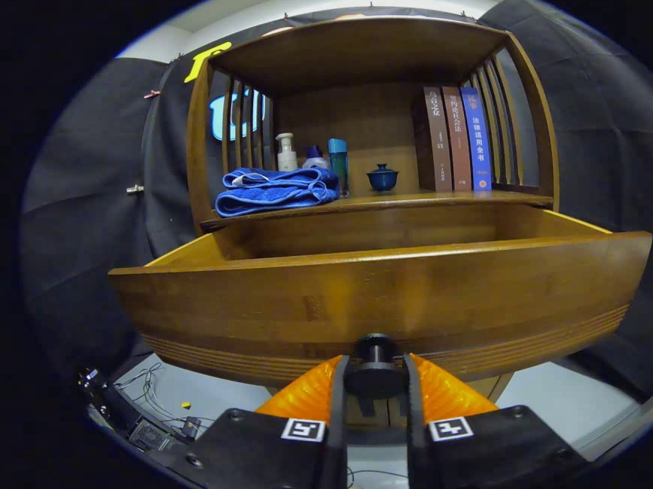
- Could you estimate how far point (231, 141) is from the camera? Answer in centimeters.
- I'd say 45.0 cm.
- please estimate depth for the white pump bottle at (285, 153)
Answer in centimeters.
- The camera is 50.5 cm from the white pump bottle at (285, 153).
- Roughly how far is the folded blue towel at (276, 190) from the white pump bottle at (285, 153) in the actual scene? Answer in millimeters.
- Estimated: 220 mm.
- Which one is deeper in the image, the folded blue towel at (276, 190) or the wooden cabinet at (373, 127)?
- the wooden cabinet
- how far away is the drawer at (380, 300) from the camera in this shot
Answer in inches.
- Estimated at 5.4 in.
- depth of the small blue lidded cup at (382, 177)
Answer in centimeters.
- 49.1 cm.
